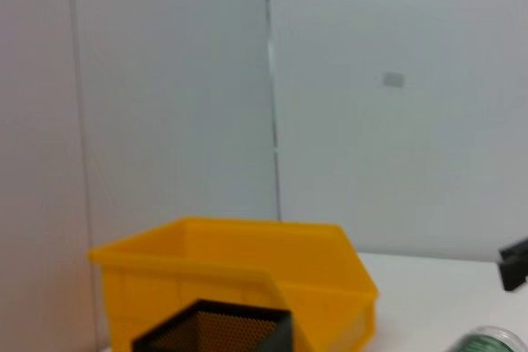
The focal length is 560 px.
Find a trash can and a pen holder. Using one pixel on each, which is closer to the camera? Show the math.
Trash can: at (243, 280), depth ≈ 41.7 cm
Pen holder: at (216, 329), depth ≈ 37.4 cm
Comparison: 37.4 < 41.7
Answer: pen holder
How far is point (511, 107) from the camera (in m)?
0.767
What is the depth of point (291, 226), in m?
0.542
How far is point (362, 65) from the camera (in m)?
0.851
